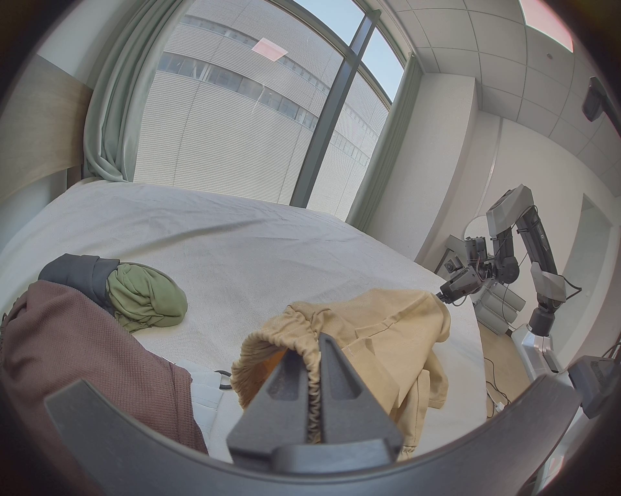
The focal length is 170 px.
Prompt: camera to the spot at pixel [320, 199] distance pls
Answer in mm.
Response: 1653mm

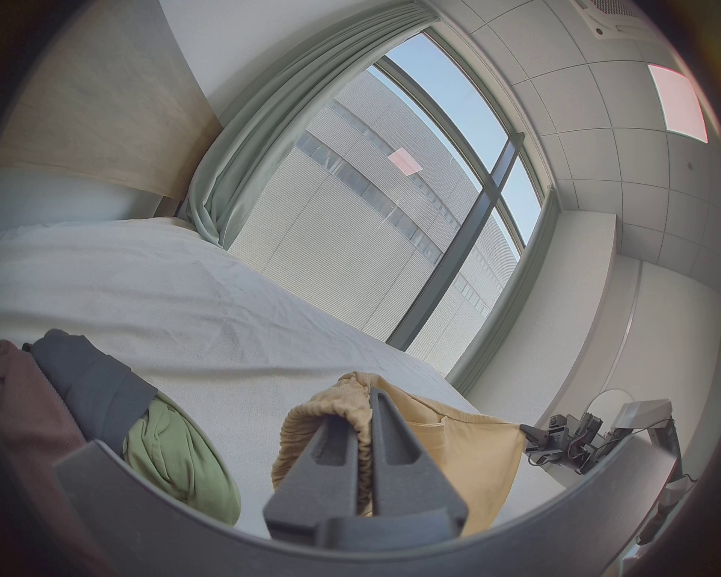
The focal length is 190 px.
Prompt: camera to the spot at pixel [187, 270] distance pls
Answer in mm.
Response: 423mm

